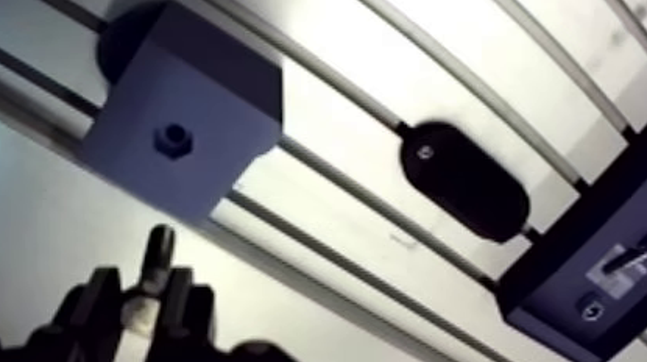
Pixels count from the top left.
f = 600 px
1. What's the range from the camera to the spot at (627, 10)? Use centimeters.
The camera sees the spot at (627, 10) at a depth of 32.8cm.
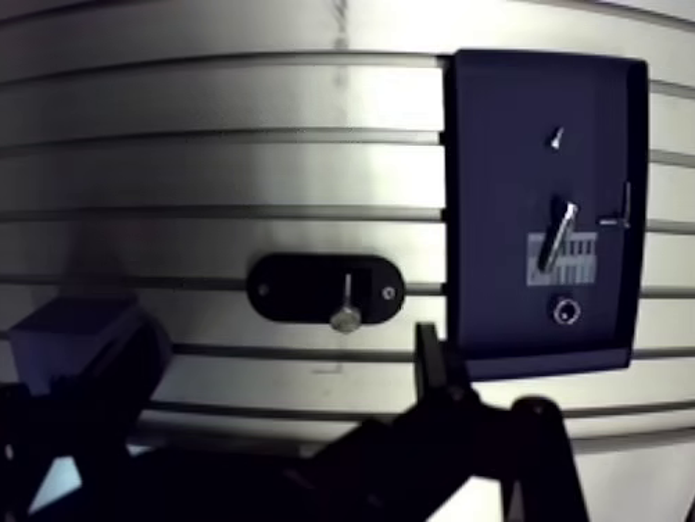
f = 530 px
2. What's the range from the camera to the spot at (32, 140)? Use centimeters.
The camera sees the spot at (32, 140) at a depth of 33.7cm.
